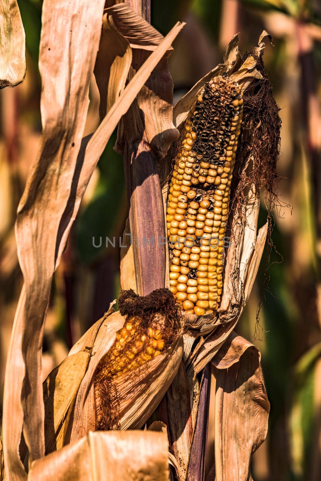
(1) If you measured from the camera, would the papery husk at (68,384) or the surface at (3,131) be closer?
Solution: The papery husk at (68,384).
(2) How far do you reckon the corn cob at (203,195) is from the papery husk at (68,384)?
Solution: Approximately 16.6 cm.
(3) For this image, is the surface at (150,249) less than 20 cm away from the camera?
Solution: No.
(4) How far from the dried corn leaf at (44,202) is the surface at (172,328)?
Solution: Approximately 12.3 cm.
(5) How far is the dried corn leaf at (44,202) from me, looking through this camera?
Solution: Approximately 41.5 cm.
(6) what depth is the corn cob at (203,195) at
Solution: Approximately 46.6 cm.
